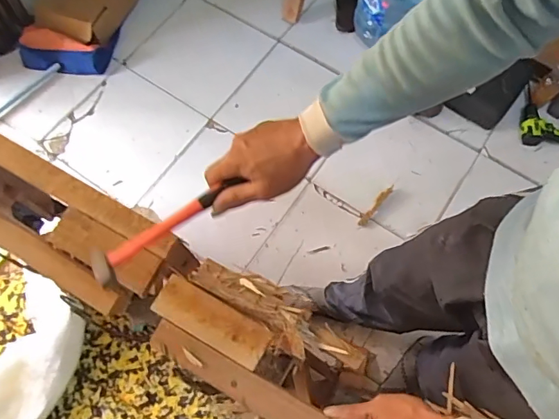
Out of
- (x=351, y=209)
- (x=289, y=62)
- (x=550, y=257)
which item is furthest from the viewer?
(x=289, y=62)

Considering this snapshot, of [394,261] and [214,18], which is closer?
[394,261]

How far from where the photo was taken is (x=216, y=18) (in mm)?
1593

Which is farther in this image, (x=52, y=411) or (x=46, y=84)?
(x=46, y=84)

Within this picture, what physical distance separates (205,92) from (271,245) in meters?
0.591

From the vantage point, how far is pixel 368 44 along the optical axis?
158.1cm

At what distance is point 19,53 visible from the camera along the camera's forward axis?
1422 millimetres

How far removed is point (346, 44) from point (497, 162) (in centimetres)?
63.0

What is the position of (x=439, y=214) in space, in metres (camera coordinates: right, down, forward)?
(0.487, 0.017, 1.397)

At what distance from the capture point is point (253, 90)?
4.917 ft

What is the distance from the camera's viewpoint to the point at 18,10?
148.3 centimetres

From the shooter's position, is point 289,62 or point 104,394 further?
point 289,62

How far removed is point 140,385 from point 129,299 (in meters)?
0.549

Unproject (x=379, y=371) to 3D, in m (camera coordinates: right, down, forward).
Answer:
(0.264, 0.427, 1.216)

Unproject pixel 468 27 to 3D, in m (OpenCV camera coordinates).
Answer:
(0.162, -0.156, 0.395)

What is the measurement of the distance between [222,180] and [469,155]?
3.737 ft

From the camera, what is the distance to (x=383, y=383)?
119.1 centimetres

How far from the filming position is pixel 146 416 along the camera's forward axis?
1012mm

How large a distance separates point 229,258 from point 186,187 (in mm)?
269

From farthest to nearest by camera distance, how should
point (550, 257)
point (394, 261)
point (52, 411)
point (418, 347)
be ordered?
point (418, 347), point (52, 411), point (394, 261), point (550, 257)

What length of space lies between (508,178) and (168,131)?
1.080 m

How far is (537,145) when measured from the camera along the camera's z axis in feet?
4.726

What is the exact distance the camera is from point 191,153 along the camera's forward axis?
1.416 m
